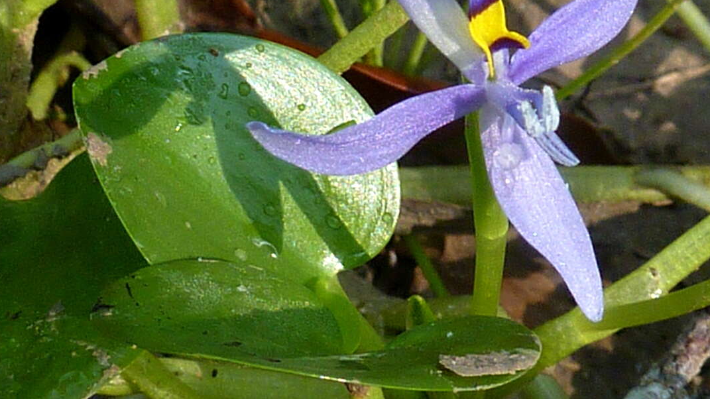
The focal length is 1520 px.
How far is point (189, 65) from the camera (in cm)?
11.8
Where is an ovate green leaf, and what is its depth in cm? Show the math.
Location: (221, 164)
Edge pixels: (81, 78), (389, 237)
Apparent size = √((389 − 81)² + (237 − 78)²) = 347 px
Real size ≈ 2.7 cm
Depth = focal length × real size / apparent size = 1520 × 2.7 / 347 = 11.8 cm
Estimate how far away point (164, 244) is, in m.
0.114
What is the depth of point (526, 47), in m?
0.103
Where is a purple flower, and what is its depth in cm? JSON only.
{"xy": [489, 81], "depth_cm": 10.3}
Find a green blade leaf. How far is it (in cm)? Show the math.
Location: (408, 358)
Edge pixels: (138, 333), (539, 351)
Apparent size = √((539 − 138)² + (351 − 333)²) = 401 px
Real size ≈ 2.8 cm
Depth = focal length × real size / apparent size = 1520 × 2.8 / 401 = 10.6 cm
